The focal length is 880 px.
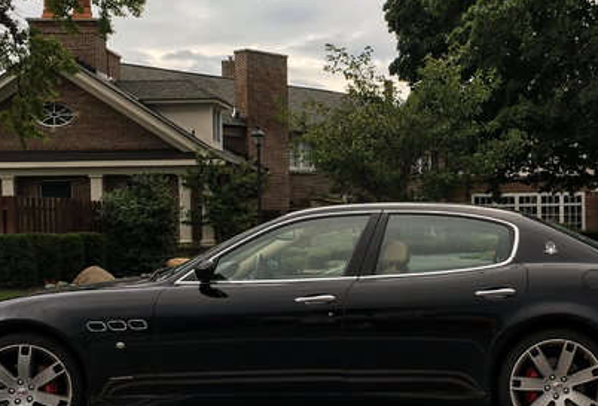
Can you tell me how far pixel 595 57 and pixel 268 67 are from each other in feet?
62.0

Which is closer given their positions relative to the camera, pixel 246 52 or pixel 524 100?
pixel 524 100

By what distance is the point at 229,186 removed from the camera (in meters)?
32.1

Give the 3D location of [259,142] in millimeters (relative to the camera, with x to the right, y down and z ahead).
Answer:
(-1271, -1960, 28523)

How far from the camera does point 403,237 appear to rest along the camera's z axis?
5771 mm

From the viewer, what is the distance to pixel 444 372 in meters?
5.45

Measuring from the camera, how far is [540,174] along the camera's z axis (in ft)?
115

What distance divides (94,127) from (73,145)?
3.44 ft

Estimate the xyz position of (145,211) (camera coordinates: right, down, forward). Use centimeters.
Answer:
(-437, 26, 2500)

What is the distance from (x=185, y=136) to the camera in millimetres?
31964

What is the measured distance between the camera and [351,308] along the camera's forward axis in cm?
549

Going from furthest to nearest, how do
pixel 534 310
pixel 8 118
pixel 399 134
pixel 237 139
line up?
pixel 237 139 > pixel 8 118 > pixel 399 134 > pixel 534 310

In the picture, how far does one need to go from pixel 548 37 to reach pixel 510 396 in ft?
77.4

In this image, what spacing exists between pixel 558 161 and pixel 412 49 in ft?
23.9

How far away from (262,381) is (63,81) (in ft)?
96.4

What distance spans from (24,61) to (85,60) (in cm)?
833

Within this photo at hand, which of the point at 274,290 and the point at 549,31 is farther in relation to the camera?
the point at 549,31

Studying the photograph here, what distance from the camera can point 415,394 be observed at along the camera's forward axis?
215 inches

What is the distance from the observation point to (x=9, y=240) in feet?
63.1

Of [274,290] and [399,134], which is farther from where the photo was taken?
[399,134]

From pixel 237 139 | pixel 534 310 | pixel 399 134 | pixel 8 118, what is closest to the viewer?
pixel 534 310

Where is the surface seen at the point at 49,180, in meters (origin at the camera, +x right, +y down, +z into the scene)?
(-9.22, -0.82, 32.70)

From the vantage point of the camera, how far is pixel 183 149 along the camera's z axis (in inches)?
1268
